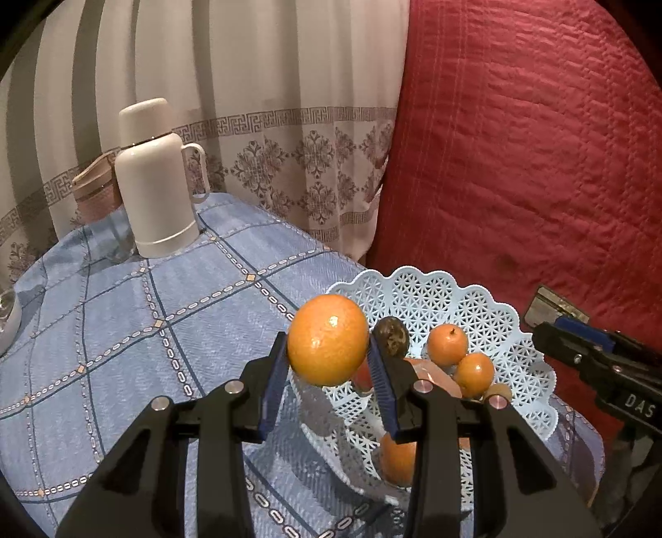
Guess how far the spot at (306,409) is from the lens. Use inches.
5.1 inches.
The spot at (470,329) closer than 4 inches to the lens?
No.
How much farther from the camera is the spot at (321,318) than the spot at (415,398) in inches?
1.3 inches.
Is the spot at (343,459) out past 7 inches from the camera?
No.
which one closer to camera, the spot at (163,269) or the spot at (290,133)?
The spot at (163,269).
